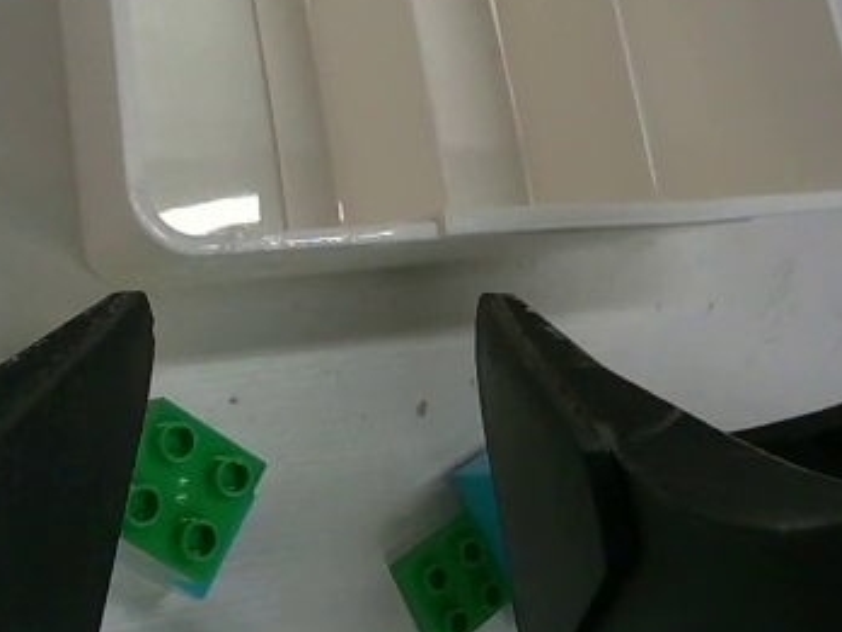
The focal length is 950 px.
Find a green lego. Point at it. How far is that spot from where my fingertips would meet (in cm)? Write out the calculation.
Where the fingertips would meet: pixel (325, 312), depth ≈ 14.9 cm
Green lego: pixel (446, 577), depth ≈ 30.9 cm
Ahead = object depth − fingertip depth = 30.9 − 14.9 = 16.0 cm
Right of the fingertips ≈ 3.3 cm
Down from the fingertips ≈ 10.4 cm
Distance = √(ahead² + right² + down²) = √(16.0² + 3.3² + 10.4²) = 19.4 cm
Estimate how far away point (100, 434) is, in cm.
11.9
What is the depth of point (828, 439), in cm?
25.8
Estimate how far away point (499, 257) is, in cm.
36.3
